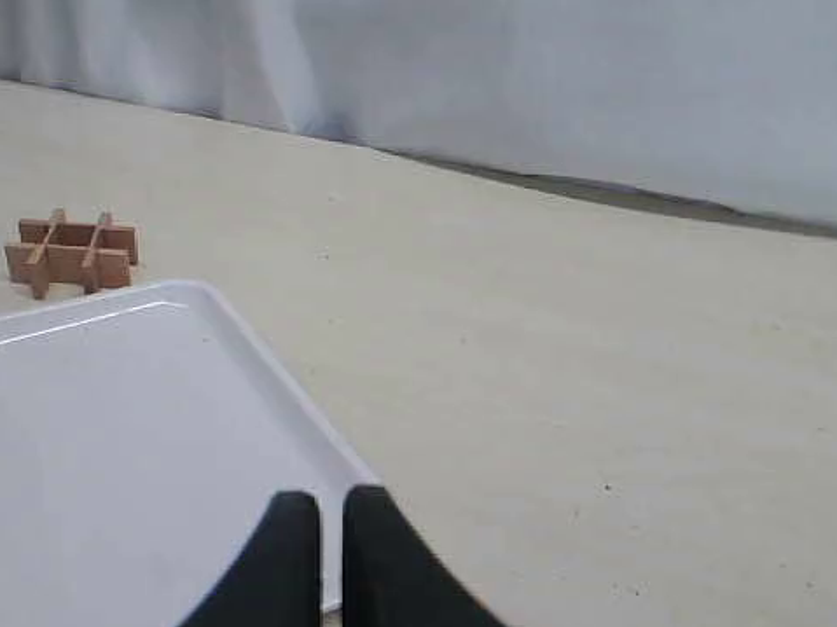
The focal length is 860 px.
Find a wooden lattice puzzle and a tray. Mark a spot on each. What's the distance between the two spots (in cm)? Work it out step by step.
Wooden lattice puzzle: at (93, 255), depth ≈ 52.9 cm
Tray: at (81, 456), depth ≈ 40.6 cm
Difference in the image plane ≈ 11.1 cm
Depth difference = 52.9 - 40.6 = 12.3 cm
Total distance = √(difference in the image plane² + depth difference²) = √(11.1² + 12.3²) = 16.6 cm
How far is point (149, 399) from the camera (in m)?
0.444
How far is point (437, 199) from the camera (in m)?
0.667
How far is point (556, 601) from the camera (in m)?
0.344
